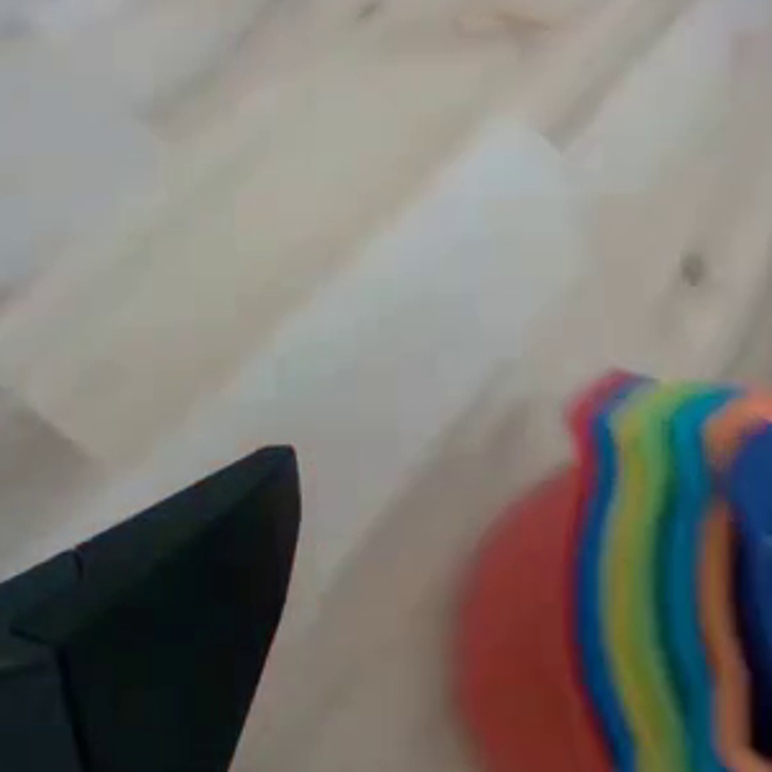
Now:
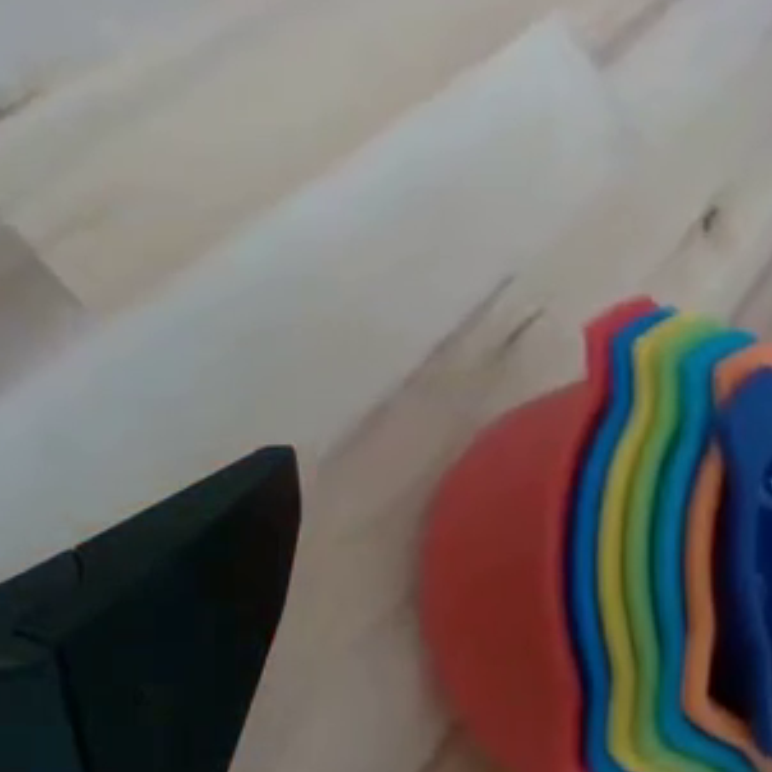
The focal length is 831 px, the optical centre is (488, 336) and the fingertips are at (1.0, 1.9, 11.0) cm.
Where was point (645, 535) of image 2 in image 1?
[653, 601]
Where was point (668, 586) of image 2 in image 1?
[686, 646]
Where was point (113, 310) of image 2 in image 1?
[128, 463]
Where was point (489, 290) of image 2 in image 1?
[484, 378]
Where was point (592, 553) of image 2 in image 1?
[600, 626]
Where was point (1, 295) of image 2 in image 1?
[23, 466]
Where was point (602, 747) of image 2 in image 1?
out of view
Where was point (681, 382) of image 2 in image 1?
[669, 447]
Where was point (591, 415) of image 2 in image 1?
[580, 496]
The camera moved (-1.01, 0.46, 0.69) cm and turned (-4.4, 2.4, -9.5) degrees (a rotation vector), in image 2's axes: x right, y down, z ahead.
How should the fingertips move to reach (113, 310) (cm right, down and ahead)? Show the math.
Same point in image 1: (128, 463)
Lens distortion: small
Without the rotation = (128, 463) rotated by (4.4, -2.4, 9.5) degrees = (77, 336)
Shift in x = 77 - 113 = -36 px
Pixels from centre = 77 - 488 = -411 px
Depth = (focal length * move right - pixels from centre * move ahead) / shift = (831 * (-1.01) - (-411) * 0.69) / (-36) = (-839.31 - (-283.59)) / (-36) = -555.72 / (-36) = 15.4 cm
Right of the camera = (x - centre x) * depth / focal length = (113 - 488) * 15.4 / 831 = -6.9 cm
Down from the camera = (y - centre y) * depth / focal length = (310 - 336) * 15.4 / 831 = -0.5 cm
From the fingertips = (right, down, depth) - fingertips = (-6.9, -0.5, 15.4) - (1.0, 1.9, 11.0) = (-7.9, -2.4, 4.4) cm
Would the fingertips close on that exact spot? no
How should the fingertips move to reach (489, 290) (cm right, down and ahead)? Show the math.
Same point in image 1: (484, 378)
Lens distortion: small
Without the rotation = (484, 378) rotated by (4.4, -2.4, 9.5) degrees = (448, 310)
Shift in x = 448 - 489 = -41 px
Pixels from centre = 448 - 488 = -40 px
Depth = (focal length * move right - pixels from centre * move ahead) / shift = (831 * (-1.01) - (-40) * 0.69) / (-41) = (-839.31 - (-27.6)) / (-41) = -811.71 / (-41) = 19.8 cm
Right of the camera = (x - centre x) * depth / focal length = (489 - 488) * 19.8 / 831 = 0.0 cm
Down from the camera = (y - centre y) * depth / focal length = (290 - 336) * 19.8 / 831 = -1.1 cm
From the fingertips = (right, down, depth) - fingertips = (0.0, -1.1, 19.8) - (1.0, 1.9, 11.0) = (-1.0, -3.0, 8.8) cm
Would the fingertips close on that exact spot? no
